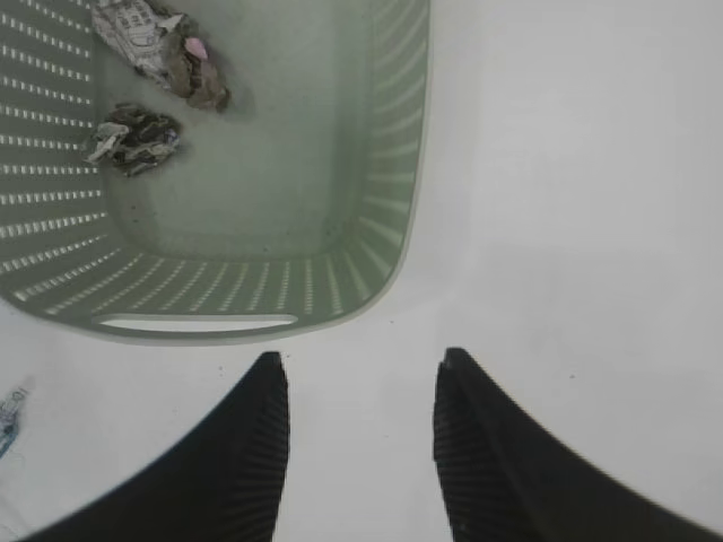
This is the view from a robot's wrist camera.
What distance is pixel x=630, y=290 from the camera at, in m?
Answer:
0.29 m
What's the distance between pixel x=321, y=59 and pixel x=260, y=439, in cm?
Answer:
22 cm
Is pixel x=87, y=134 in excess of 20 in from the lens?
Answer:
no
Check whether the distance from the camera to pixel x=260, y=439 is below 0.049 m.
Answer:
no
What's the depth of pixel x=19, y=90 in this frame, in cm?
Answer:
21 cm
